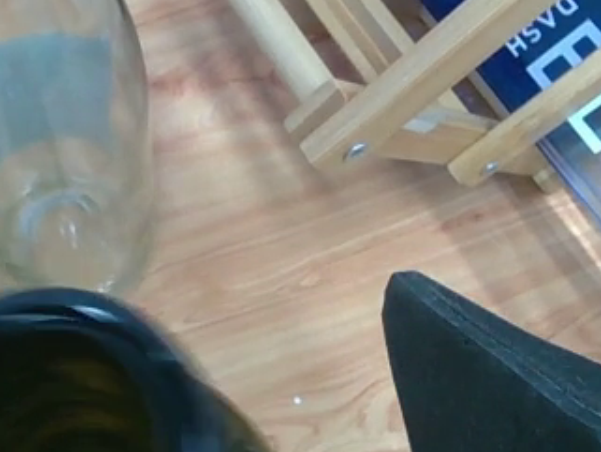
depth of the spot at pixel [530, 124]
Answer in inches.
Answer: 11.9 in
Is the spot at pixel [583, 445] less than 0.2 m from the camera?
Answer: yes
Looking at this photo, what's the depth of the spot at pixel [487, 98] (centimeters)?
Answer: 35.5 cm
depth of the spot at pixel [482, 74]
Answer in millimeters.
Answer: 358 mm
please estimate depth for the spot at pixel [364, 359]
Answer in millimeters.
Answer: 368 mm
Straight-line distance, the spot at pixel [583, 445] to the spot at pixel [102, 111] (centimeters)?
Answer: 19.7 cm
